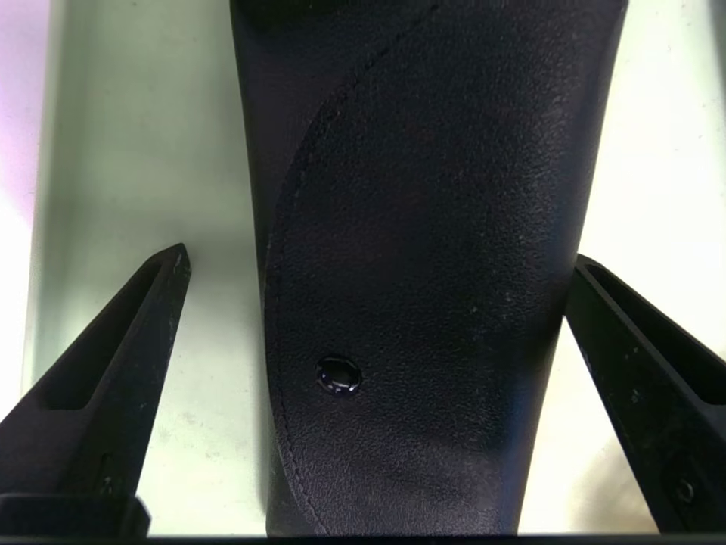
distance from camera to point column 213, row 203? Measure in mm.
Approx. 120 mm
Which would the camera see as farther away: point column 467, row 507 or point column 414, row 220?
Point column 467, row 507
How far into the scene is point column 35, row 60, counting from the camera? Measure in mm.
Approx. 105 mm
